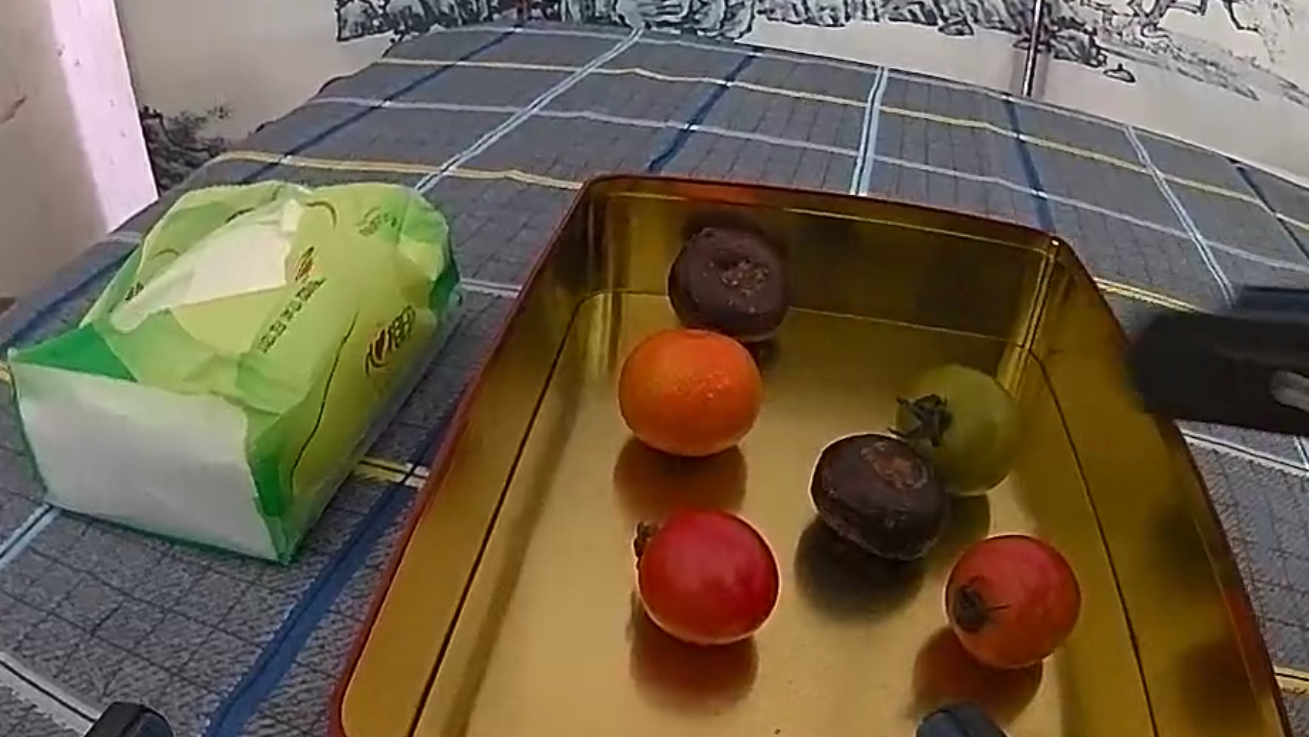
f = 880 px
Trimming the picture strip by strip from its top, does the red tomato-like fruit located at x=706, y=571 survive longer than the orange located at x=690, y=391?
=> Yes.
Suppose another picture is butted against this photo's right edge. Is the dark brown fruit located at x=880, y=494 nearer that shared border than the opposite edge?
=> Yes.
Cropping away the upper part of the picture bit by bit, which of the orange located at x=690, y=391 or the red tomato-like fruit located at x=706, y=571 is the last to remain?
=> The red tomato-like fruit.
